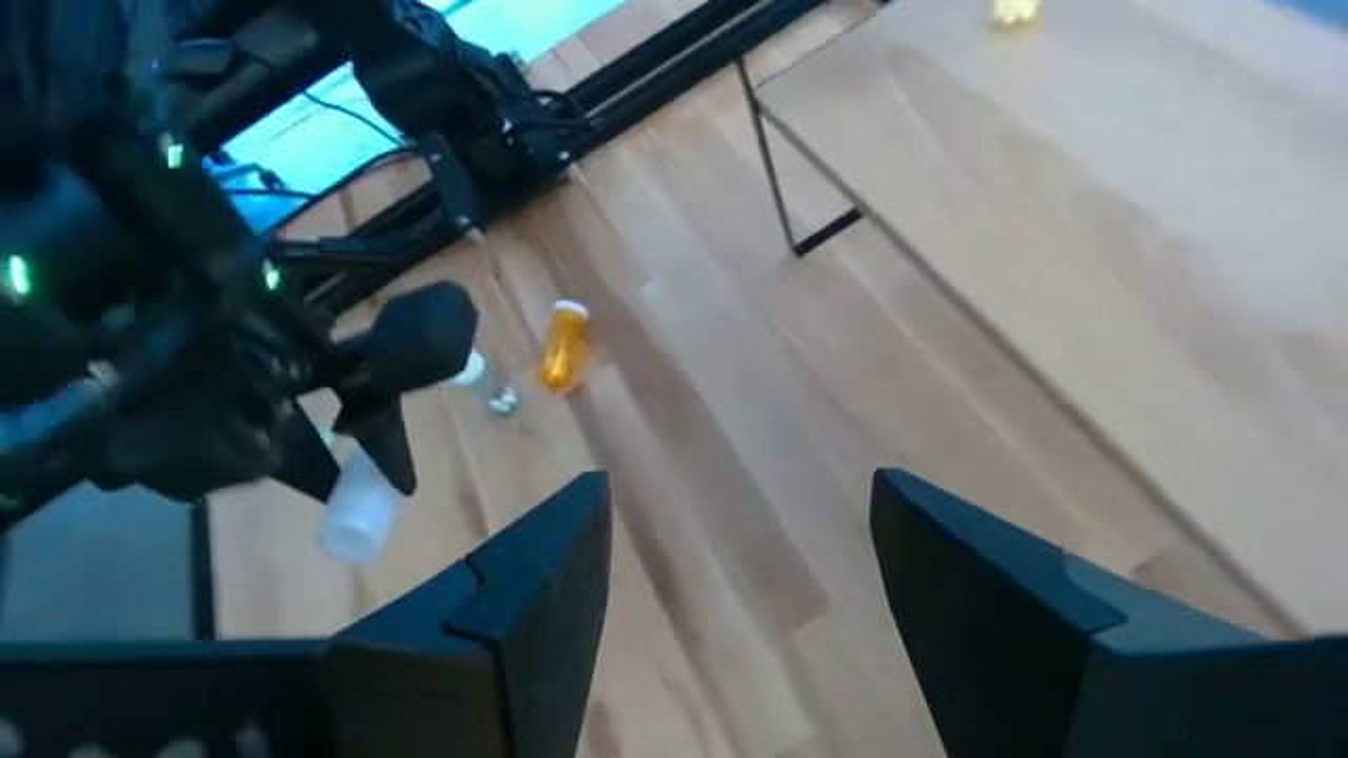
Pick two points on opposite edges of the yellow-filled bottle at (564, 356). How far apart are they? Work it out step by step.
True size ≈ 6.7 cm
Opposite edges: (556, 390), (578, 304)
Apparent size = √((578 − 556)² + (390 − 304)²) = 89 px
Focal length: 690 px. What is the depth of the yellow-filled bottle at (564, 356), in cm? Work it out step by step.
Depth = focal length × true size ÷ apparent size = 690 × 6.7 ÷ 89 = 51.9 cm
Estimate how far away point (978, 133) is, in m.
0.316
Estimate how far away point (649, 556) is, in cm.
42.8
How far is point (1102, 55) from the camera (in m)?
0.314
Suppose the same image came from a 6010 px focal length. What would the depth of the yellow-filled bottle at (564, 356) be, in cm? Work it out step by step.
Depth = focal length × true size ÷ apparent size = 6010 × 6.7 ÷ 89 = 452.4 cm
